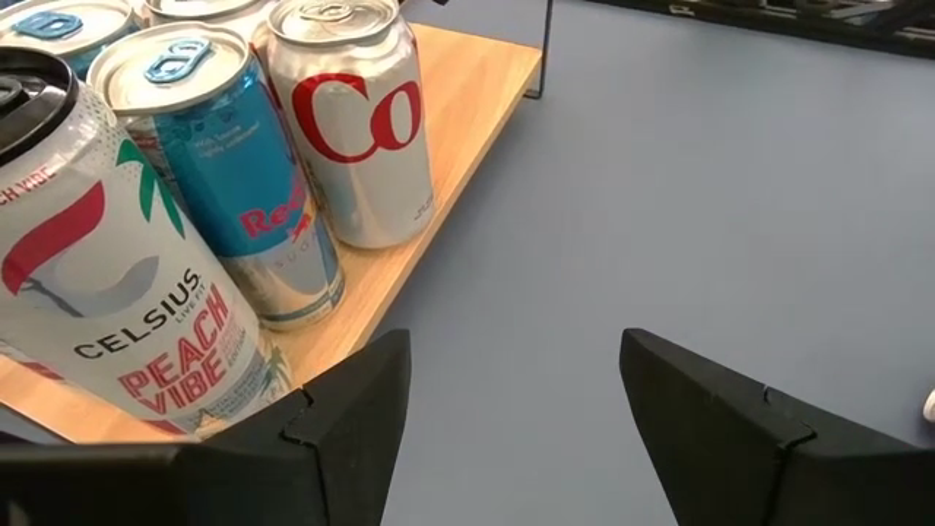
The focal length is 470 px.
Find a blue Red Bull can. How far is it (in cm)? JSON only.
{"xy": [177, 78], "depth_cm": 14.7}
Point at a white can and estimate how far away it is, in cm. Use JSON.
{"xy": [124, 309], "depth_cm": 12.5}
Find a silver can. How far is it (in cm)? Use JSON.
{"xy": [342, 46], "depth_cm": 19.0}
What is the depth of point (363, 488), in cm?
7.4
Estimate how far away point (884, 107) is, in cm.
41.5
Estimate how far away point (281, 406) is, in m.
0.07
